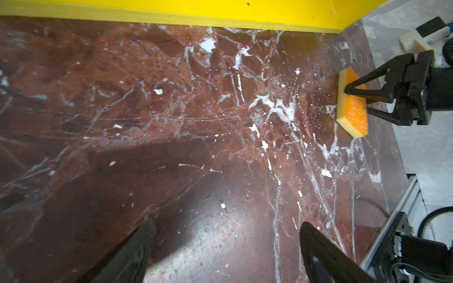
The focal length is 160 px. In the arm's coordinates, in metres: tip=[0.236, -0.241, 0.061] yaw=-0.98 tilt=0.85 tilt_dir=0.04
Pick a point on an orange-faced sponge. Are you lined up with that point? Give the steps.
Orange-faced sponge: pixel (353, 115)
Where the gripper would land, going straight down: (193, 216)
Offset right in the picture ≈ 0.292 m
Offset up in the picture ≈ 0.138 m
Picture right, in the arm's axes = (cos(yaw), sin(yaw)) = (cos(-0.98), sin(-0.98)) = (0.557, -0.830)
Picture up, in the arm's axes = (-sin(yaw), cos(yaw)) = (0.830, 0.557)
Move = offset right × picture right + offset up × picture up = 0.292 × (0.557, -0.830) + 0.138 × (0.830, 0.557) = (0.277, -0.165) m
Target = tip + move = (0.236, -0.241) + (0.277, -0.165) = (0.513, -0.406) m
Distance to move = √(0.277² + (-0.165)²) = 0.322 m
Lined up (within 0.02 m)? 0.322 ≥ 0.02, so no
